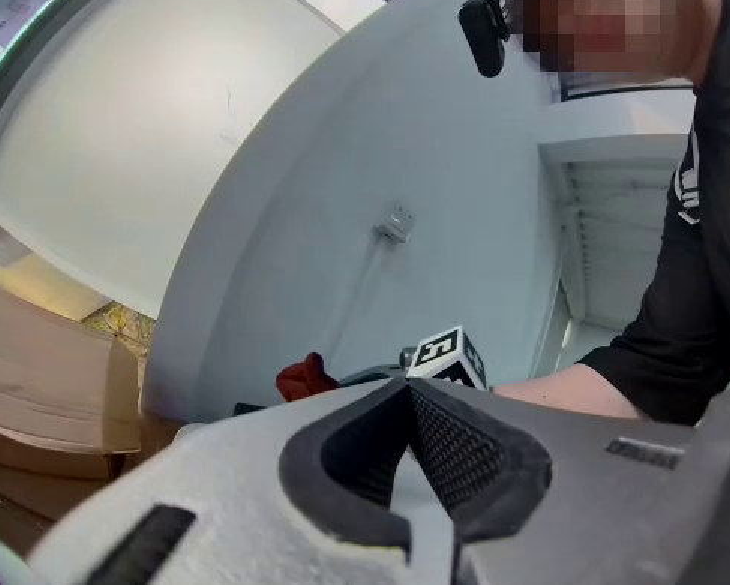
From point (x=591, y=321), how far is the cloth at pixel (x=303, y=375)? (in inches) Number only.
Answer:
243.7
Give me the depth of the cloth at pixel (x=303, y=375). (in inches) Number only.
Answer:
10.7
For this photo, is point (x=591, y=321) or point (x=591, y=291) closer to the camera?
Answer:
point (x=591, y=291)
